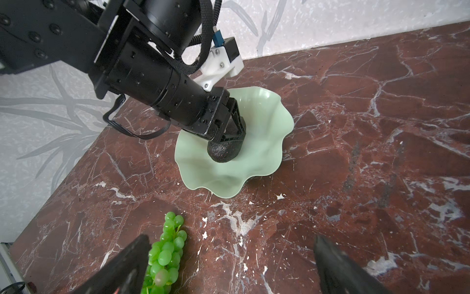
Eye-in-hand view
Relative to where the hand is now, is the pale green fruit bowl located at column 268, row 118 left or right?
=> right
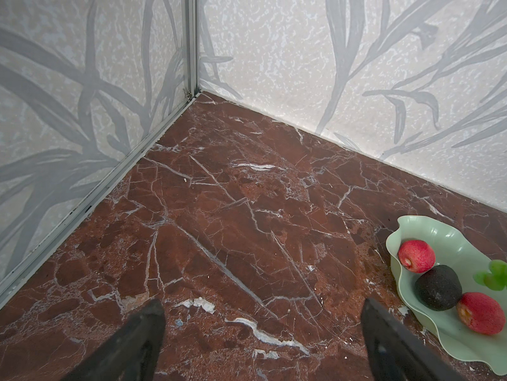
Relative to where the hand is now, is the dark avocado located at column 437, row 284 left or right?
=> right
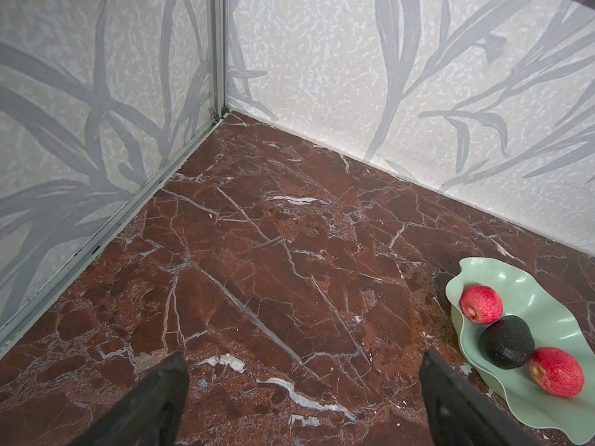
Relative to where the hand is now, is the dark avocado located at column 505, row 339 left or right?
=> right
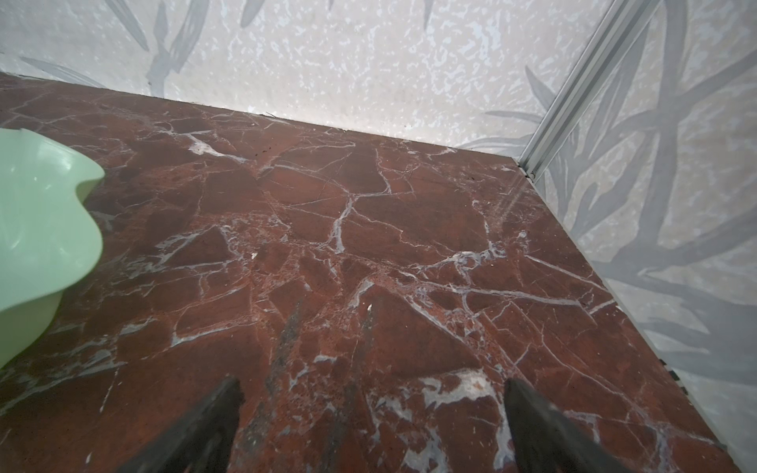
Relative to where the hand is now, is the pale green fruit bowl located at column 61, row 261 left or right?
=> left
